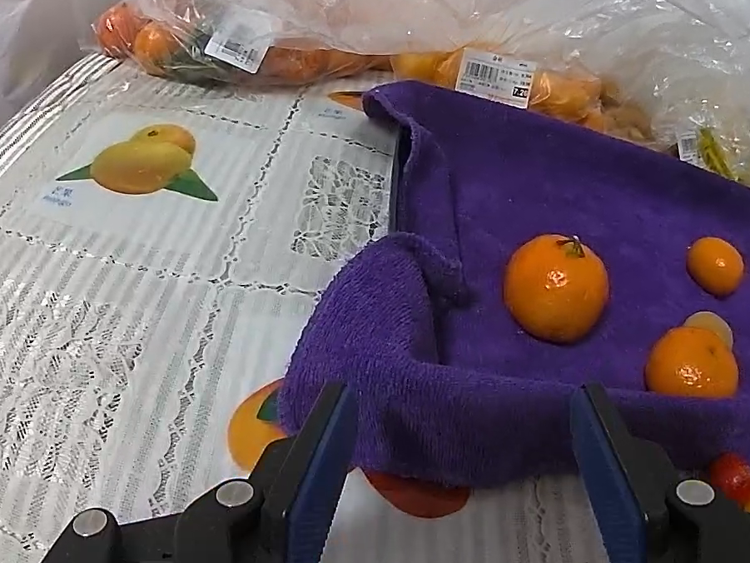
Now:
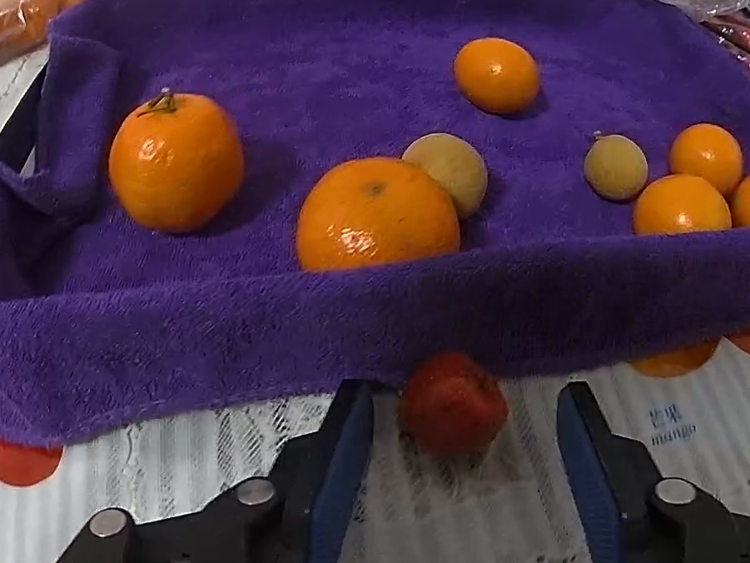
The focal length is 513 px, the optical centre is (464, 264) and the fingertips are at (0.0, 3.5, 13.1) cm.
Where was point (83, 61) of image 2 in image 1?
[428, 154]
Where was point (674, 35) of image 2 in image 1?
out of view
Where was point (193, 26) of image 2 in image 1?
[488, 147]
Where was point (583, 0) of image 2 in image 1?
out of view
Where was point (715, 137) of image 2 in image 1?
out of view
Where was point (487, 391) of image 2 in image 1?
out of view
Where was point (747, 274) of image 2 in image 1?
out of view
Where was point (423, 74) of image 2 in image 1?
[658, 248]
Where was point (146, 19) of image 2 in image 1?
[450, 124]
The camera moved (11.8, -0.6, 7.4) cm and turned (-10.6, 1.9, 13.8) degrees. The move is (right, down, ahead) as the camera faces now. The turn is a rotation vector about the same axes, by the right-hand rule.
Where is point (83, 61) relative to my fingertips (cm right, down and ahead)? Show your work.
Same point in image 1: (428, 154)
Lens distortion: too large to triangulate
Depth by eye ≈ 15.9 cm
Right of the camera ≈ -16.1 cm
Down from the camera ≈ -8.6 cm
From the fingertips = (right, down, depth) - fingertips = (-16.1, -8.6, 15.9) - (0.0, 3.5, 13.1) = (-16.1, -12.1, 2.8) cm
Between the fingers? no
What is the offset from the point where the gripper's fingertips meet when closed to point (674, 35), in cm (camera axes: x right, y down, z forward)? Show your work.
Same point in image 1: out of view, so can't triangulate
Depth by eye ≈ 26.1 cm
Right of the camera ≈ 12.3 cm
Down from the camera ≈ -13.4 cm
From the fingertips = (right, down, depth) - fingertips = (12.3, -13.4, 26.1) - (0.0, 3.5, 13.1) = (12.3, -16.9, 13.0) cm
Between the fingers? no
